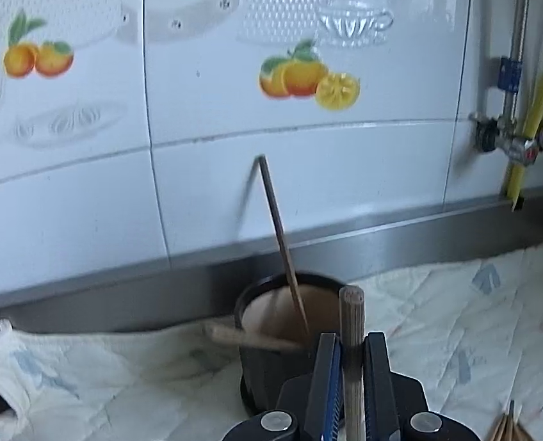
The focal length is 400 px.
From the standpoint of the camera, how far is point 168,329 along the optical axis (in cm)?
36.9

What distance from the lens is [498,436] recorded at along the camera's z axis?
0.271 metres

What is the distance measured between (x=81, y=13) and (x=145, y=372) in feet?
1.094

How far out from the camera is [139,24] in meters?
0.279

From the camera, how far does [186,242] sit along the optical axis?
0.378 meters

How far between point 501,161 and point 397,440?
497mm

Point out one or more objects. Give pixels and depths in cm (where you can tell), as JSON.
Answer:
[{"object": "dark chopstick", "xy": [352, 411], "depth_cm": 12.4}, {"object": "black cup", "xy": [271, 378]}]

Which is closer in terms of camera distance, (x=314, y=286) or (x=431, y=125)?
(x=314, y=286)

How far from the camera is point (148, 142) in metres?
0.325

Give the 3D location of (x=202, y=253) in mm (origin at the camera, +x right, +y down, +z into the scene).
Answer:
(-68, 31, 378)

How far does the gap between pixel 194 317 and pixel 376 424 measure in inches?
12.84

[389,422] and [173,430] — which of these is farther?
[173,430]

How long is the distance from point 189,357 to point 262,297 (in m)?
0.112

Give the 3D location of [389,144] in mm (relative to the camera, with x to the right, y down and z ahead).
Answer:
(122, -82, 398)

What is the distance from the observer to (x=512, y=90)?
0.367 meters

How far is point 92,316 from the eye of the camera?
345mm

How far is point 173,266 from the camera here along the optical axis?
1.177 feet

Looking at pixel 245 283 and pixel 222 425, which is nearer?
pixel 222 425
